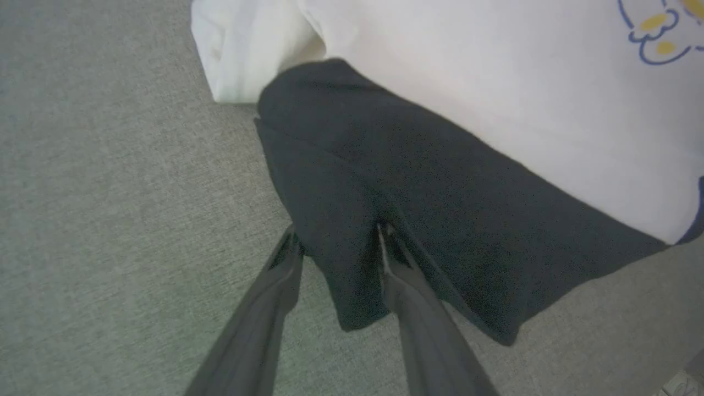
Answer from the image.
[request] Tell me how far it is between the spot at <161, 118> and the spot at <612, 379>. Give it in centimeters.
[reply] I get 27 cm.
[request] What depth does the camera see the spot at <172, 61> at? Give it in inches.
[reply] The depth is 6 in.
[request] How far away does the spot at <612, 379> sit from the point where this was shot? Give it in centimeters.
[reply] 13 cm from the camera.
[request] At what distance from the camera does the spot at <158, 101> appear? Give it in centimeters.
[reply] 14 cm.
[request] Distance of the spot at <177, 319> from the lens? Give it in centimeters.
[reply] Around 11 cm.
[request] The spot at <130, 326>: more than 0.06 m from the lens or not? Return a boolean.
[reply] true
